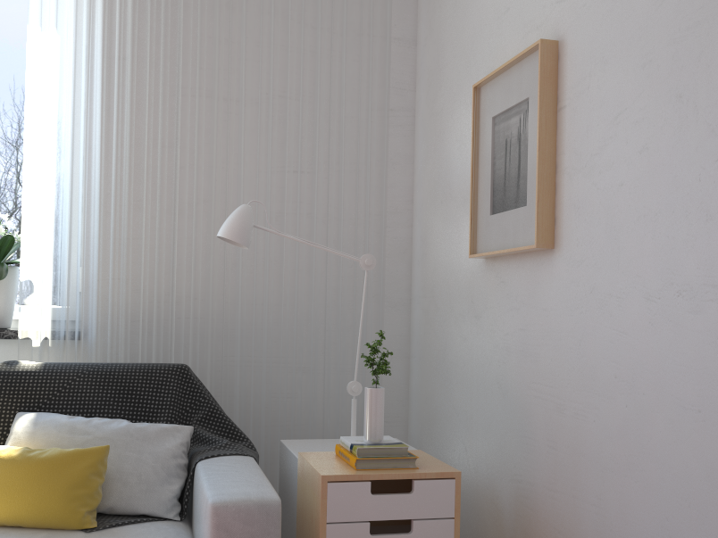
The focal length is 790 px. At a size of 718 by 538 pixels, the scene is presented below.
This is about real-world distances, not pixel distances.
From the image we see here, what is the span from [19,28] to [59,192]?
0.76m

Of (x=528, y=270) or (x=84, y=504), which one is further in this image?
(x=528, y=270)

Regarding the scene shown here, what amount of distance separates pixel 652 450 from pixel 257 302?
5.25ft

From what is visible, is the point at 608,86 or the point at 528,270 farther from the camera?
the point at 528,270

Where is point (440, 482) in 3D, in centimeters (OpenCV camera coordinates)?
(20, 52, 190)

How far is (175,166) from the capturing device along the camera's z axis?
2781 millimetres

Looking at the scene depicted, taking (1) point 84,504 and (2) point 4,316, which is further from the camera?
(2) point 4,316

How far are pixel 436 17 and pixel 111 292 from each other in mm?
1519

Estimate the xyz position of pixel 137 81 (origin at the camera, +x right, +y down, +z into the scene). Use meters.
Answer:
(-0.77, -0.65, 2.75)

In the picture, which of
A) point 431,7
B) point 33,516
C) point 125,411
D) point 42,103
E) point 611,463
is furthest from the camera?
point 431,7

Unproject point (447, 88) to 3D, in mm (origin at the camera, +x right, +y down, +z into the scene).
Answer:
(306, -621, 2770)

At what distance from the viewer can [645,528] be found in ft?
5.20

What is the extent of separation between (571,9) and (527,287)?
70 centimetres

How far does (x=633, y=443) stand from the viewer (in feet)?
5.37

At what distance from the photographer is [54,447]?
2.16 m

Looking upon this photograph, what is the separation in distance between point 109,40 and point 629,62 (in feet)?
5.88

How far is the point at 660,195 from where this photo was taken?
159cm

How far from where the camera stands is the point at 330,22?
294 centimetres

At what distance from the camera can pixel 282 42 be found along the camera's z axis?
9.48 feet

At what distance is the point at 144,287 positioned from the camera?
2754mm

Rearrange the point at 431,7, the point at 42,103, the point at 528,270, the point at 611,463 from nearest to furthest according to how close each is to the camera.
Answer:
the point at 611,463 → the point at 528,270 → the point at 42,103 → the point at 431,7

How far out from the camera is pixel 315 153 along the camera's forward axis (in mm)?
2913

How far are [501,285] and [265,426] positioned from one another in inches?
42.0
